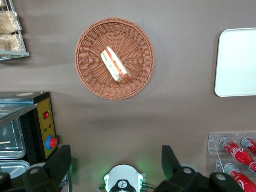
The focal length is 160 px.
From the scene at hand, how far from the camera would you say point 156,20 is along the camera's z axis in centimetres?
58.4

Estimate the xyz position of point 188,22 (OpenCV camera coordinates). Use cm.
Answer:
(22.5, -28.7, 58.6)

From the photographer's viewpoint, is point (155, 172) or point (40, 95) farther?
point (155, 172)

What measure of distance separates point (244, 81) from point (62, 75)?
752 millimetres

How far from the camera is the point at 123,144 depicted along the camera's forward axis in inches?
28.03

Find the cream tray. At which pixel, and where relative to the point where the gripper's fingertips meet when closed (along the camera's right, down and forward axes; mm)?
(236, 60), offset (443, -203, 455)

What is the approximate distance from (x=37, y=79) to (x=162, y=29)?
0.55m

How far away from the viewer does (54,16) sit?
1.910ft

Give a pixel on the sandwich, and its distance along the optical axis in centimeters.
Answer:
(115, 65), 52.9 centimeters

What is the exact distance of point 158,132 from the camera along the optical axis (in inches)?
27.46

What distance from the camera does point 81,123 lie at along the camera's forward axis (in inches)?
27.08

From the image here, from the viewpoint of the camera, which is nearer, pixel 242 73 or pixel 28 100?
pixel 28 100

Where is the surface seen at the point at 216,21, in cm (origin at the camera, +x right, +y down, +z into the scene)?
(33.1, -29.0, 58.5)

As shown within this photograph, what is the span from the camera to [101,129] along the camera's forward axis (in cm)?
69.5

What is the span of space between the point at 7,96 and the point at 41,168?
617mm

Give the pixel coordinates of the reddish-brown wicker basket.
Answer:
[92, 40]

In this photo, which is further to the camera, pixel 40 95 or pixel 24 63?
pixel 24 63

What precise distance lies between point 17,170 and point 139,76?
598mm

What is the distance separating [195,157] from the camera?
72.7cm

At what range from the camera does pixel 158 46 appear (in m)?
0.61
